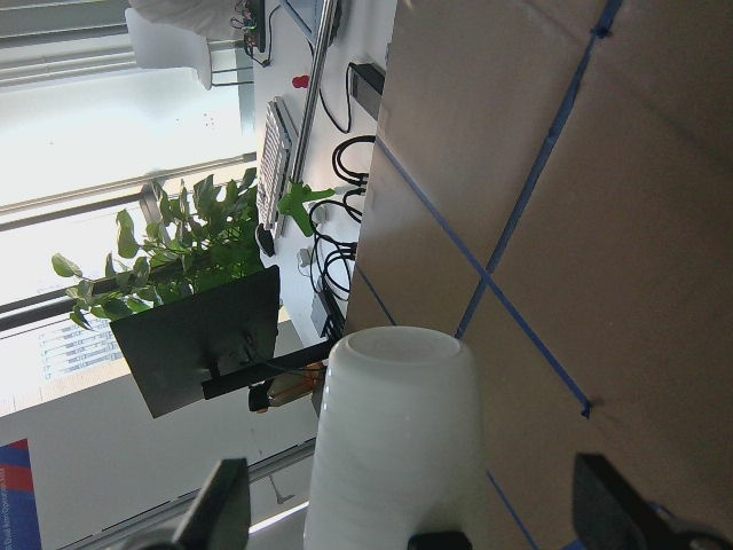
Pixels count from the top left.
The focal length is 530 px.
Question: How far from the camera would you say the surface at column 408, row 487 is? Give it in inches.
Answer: 7 inches

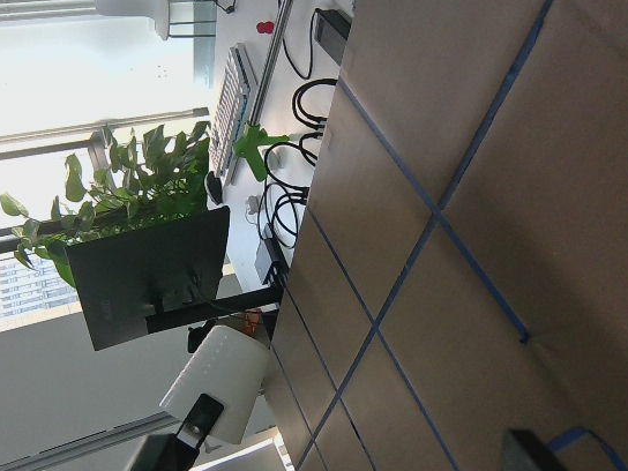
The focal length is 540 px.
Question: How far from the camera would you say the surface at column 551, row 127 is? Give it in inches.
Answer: 17 inches

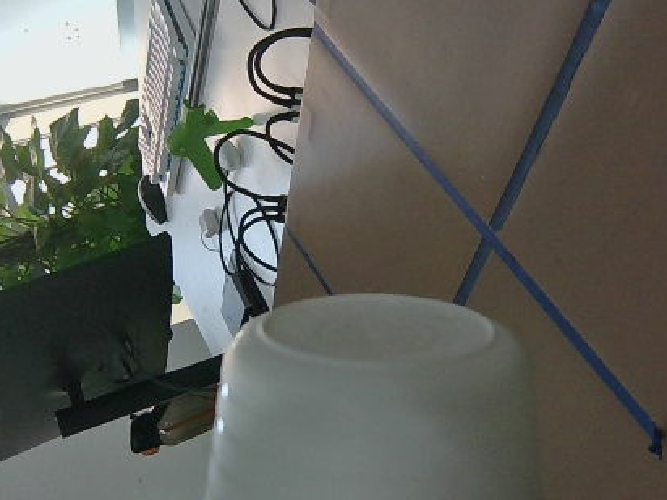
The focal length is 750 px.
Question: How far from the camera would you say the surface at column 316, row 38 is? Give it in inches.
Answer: 24 inches

